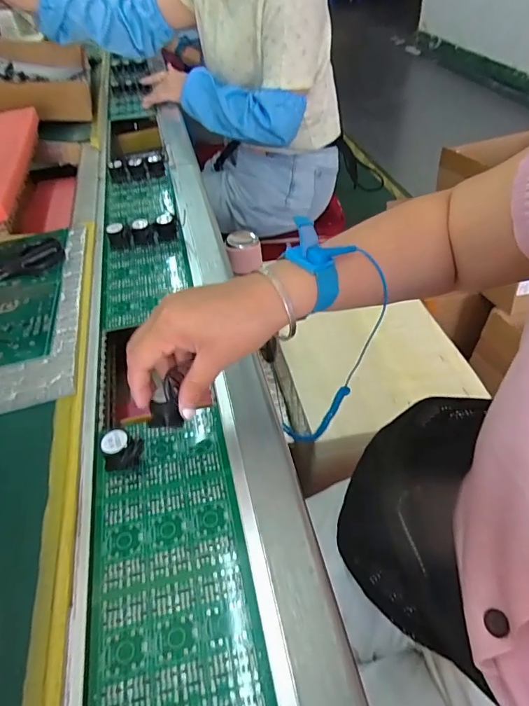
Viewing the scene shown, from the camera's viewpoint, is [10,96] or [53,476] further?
[10,96]

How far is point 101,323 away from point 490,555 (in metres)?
0.411

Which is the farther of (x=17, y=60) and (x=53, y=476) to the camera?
(x=17, y=60)

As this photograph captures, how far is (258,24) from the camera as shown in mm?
829

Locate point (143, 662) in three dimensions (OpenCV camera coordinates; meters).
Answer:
(-0.074, 0.188, 0.265)

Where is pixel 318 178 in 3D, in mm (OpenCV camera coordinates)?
(133, -425, 1068)

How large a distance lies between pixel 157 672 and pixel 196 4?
126.5 centimetres

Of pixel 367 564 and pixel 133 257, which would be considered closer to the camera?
pixel 367 564

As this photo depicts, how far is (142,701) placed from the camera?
25.2cm

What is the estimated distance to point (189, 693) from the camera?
254 millimetres

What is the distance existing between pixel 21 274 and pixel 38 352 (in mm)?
148

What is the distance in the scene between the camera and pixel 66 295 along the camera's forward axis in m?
0.492

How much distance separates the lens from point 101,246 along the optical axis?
57.8cm

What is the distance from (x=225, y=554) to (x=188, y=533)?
31 mm

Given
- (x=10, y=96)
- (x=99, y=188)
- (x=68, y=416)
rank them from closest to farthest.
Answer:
(x=68, y=416) → (x=99, y=188) → (x=10, y=96)

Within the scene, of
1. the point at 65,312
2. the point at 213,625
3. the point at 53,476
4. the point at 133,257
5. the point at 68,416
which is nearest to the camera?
the point at 213,625

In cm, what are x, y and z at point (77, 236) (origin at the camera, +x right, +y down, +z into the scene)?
(-24.5, -15.3, 57.2)

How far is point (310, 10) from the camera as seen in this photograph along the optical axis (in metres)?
0.839

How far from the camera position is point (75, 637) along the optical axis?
27.2 cm

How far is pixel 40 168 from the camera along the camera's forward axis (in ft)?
3.074

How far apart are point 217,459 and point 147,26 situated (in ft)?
3.852

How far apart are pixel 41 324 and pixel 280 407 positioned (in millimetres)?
429

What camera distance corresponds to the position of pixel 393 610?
0.363 m
